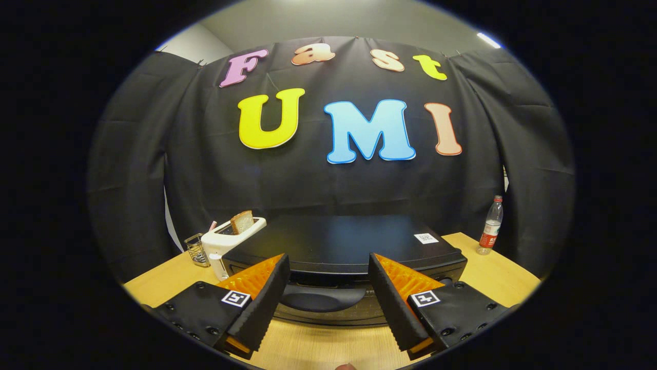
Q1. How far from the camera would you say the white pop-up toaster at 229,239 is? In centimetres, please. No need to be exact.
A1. About 29 centimetres

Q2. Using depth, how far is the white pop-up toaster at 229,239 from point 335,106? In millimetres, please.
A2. About 651 millimetres

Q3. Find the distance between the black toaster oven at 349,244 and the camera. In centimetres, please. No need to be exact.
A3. About 22 centimetres

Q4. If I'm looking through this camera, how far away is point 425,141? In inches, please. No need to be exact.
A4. About 24 inches

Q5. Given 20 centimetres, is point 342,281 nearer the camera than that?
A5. Yes

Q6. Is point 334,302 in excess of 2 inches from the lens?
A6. Yes

